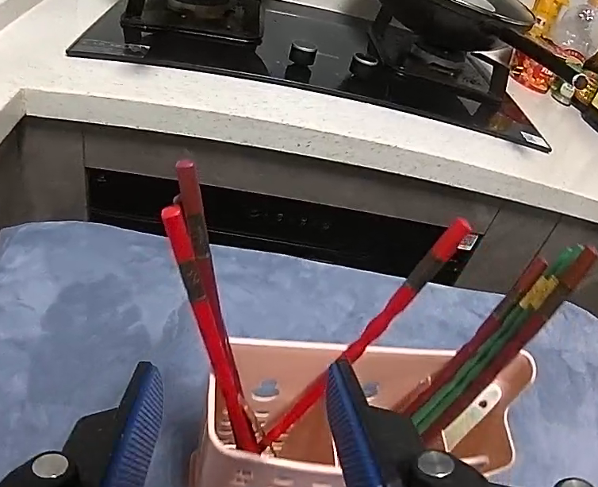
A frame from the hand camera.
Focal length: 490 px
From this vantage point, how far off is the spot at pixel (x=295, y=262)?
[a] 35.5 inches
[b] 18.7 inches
[b] 18.7 inches
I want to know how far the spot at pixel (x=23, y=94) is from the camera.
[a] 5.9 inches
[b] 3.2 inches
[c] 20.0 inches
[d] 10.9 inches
[c] 20.0 inches
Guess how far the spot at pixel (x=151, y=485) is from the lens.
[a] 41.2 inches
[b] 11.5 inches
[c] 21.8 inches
[b] 11.5 inches
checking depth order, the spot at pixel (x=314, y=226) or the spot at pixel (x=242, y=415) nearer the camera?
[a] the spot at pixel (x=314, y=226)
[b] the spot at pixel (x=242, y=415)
[b] the spot at pixel (x=242, y=415)
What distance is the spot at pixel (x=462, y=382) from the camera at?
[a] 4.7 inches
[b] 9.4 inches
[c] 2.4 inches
[b] 9.4 inches
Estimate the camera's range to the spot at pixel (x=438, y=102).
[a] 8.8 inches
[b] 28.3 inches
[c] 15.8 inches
[b] 28.3 inches
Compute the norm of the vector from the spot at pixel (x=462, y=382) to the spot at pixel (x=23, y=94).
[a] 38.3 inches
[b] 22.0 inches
[b] 22.0 inches
